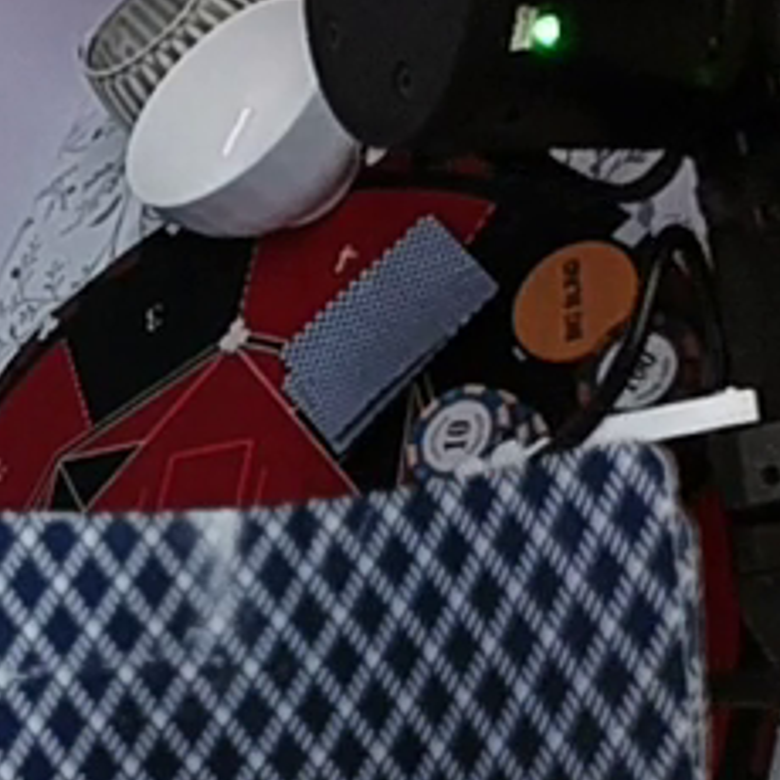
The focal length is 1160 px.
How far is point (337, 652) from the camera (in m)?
0.066
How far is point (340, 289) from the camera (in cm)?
48.1
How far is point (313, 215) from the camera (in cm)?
50.1
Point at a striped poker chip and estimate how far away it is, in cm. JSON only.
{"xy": [466, 422], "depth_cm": 39.1}
